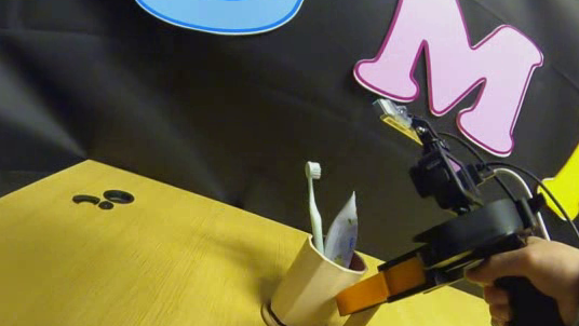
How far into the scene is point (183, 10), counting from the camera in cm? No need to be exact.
50 cm
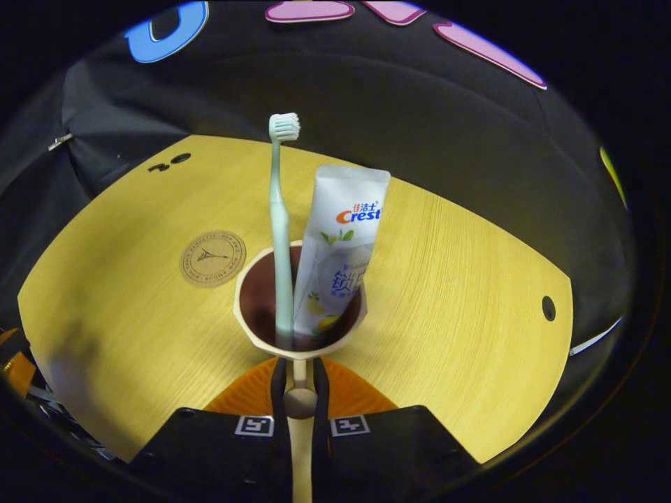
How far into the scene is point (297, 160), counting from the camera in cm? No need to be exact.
40 cm
